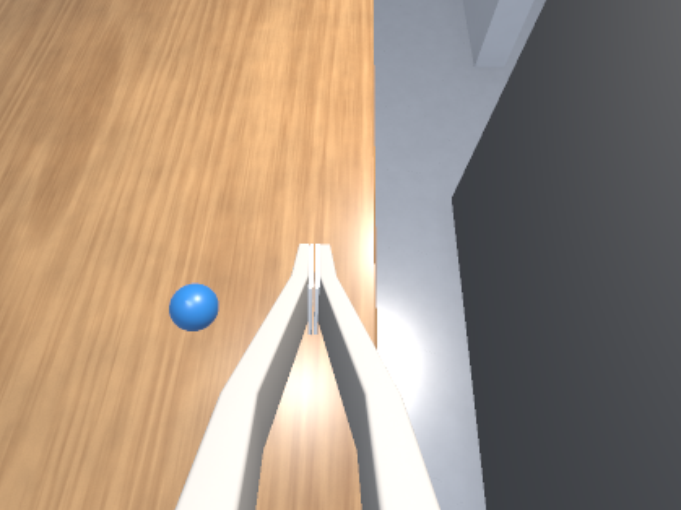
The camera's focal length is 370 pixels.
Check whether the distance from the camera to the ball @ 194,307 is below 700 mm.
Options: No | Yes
Yes
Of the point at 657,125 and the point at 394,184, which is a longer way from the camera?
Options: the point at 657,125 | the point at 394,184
the point at 394,184
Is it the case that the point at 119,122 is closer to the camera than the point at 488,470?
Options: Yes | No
Yes
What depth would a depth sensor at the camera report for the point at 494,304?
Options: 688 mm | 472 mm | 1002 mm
1002 mm
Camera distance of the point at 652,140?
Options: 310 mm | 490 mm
490 mm
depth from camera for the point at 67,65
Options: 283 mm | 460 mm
460 mm
